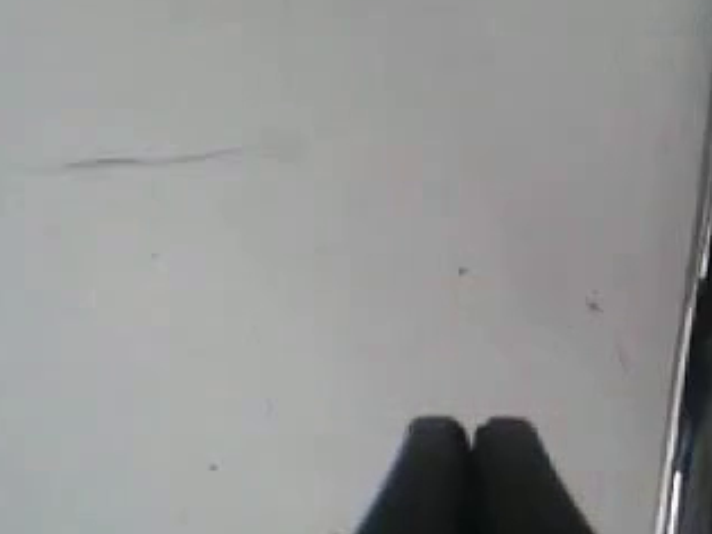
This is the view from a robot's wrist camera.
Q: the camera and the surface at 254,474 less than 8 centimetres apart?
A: No.
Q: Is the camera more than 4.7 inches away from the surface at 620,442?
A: Yes.
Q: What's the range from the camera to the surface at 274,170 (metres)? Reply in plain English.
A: The depth of the surface at 274,170 is 0.164 metres.
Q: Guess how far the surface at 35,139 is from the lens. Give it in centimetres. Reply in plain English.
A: The surface at 35,139 lies at roughly 17.0 centimetres from the camera.
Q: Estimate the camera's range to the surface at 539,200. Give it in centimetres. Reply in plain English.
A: From the lens, the surface at 539,200 is about 15.8 centimetres away.
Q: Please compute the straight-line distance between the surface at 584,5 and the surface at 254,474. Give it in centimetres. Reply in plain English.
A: Going straight from the surface at 584,5 to the surface at 254,474 covers 8.5 centimetres.
